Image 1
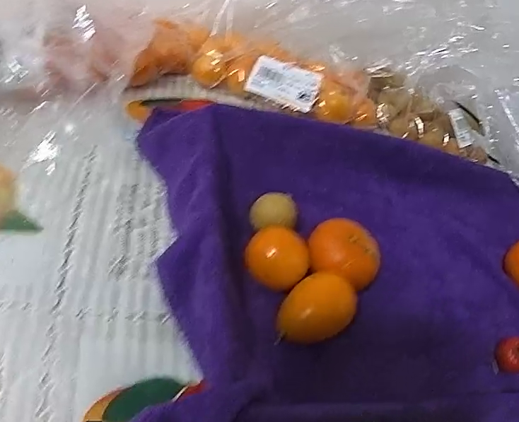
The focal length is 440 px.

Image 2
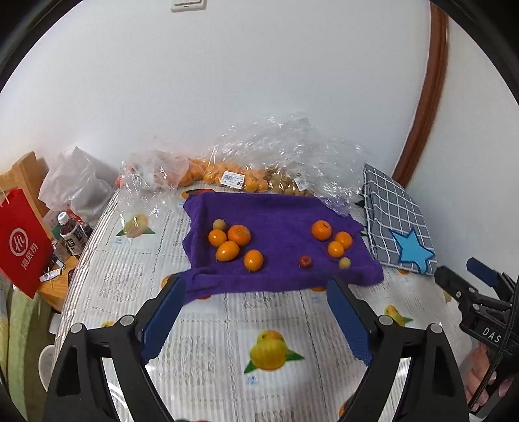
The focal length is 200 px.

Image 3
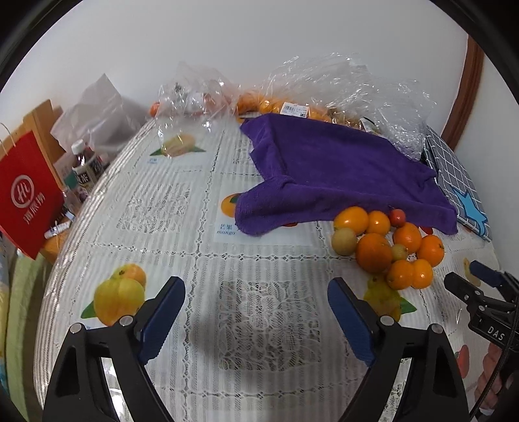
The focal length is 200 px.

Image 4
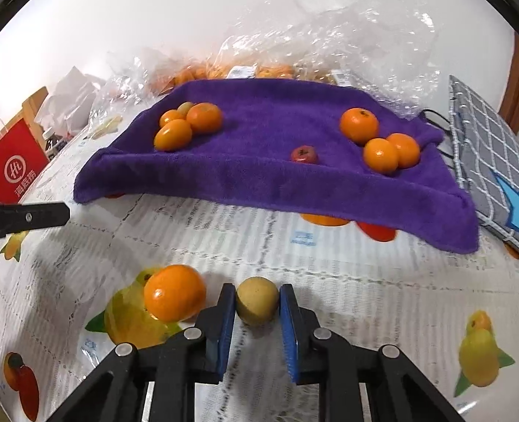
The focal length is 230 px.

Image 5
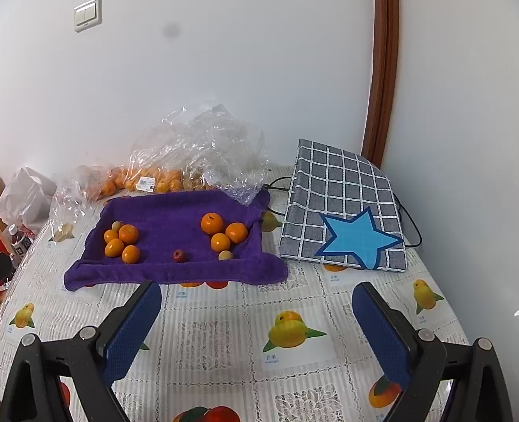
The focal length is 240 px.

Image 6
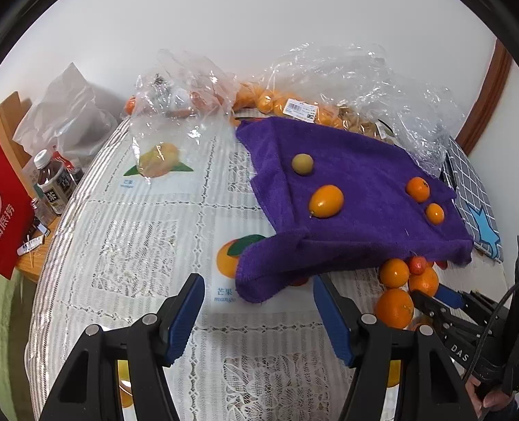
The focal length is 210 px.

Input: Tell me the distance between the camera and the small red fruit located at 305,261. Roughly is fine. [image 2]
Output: 344 millimeters
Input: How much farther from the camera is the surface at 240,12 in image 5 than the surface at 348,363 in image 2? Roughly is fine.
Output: 220 millimeters
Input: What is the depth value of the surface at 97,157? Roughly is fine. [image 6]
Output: 236 millimeters
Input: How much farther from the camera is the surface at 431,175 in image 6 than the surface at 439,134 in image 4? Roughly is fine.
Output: 123 millimeters
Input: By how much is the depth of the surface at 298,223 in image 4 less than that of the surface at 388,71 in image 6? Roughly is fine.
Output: 179 millimeters
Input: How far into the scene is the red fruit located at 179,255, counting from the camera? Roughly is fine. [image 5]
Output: 384 millimeters
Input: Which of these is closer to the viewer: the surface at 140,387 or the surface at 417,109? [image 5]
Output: the surface at 140,387
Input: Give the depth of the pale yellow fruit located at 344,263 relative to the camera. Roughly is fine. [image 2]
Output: 345 millimeters
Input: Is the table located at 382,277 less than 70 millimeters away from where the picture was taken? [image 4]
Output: no
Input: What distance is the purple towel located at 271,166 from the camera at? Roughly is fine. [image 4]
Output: 151 millimeters
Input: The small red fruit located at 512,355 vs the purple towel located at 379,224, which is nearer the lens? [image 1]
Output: the small red fruit
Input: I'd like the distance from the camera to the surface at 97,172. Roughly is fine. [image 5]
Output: 541 millimeters
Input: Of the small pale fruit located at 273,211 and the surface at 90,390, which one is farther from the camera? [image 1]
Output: the small pale fruit located at 273,211
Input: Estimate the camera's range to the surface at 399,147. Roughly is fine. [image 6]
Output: 331 millimeters
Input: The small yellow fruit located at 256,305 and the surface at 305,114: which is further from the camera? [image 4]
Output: the surface at 305,114
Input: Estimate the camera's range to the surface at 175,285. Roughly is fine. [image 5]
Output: 362 millimeters
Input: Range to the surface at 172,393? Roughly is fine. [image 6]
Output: 99 millimeters
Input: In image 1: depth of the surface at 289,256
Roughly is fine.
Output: 217 millimeters
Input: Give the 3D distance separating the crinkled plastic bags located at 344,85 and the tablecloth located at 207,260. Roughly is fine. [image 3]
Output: 487 millimeters
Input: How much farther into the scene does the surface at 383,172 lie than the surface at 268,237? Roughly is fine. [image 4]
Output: 25 millimeters
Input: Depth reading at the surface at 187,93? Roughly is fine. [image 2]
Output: 421 millimeters
